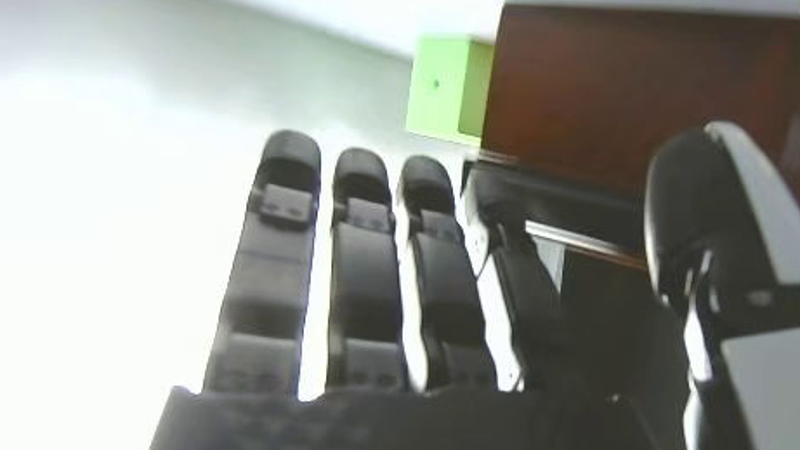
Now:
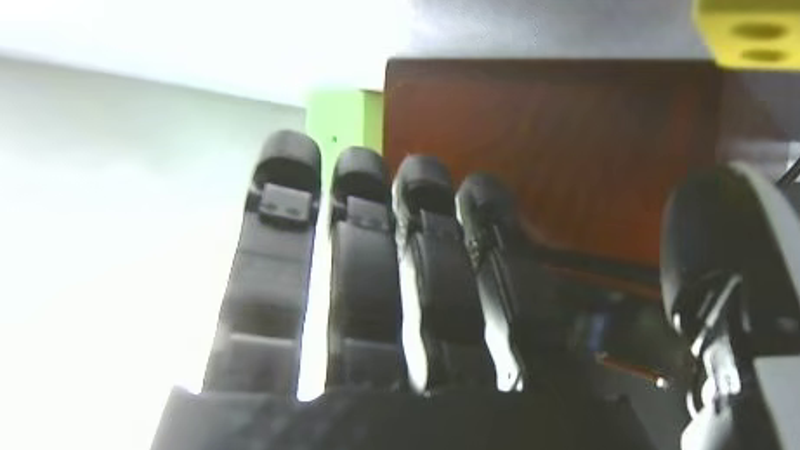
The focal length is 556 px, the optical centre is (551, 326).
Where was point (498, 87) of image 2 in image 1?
[602, 33]
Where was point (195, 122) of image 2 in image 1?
[306, 60]
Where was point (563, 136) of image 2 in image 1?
[657, 80]
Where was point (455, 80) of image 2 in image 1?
[562, 25]
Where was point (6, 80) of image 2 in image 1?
[151, 2]
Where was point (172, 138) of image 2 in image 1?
[285, 72]
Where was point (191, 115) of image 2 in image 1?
[304, 53]
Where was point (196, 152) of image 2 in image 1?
[304, 88]
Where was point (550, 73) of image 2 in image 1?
[652, 23]
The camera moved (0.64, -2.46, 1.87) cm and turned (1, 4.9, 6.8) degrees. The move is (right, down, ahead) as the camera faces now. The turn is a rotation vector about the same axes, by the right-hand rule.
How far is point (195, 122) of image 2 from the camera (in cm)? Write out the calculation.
Match in image 1: (306, 60)
Lens distortion: too large to triangulate
Estimated depth ≈ 35.1 cm
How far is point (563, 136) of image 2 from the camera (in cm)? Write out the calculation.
Match in image 1: (657, 80)
Lens distortion: small
With the camera's turn undone = (657, 80) rotated by (-1, -4.9, -6.8) degrees = (579, 86)
Shift in y = 86 - 136 = -50 px
Pixels from centre = 86 - 326 = -240 px
Depth = (focal length * move down - pixels from centre * move ahead) / shift = (556 * (-2.46) - (-240) * 1.87) / (-50) = (-1367.76 - (-448.8)) / (-50) = -918.96 / (-50) = 18.4 cm
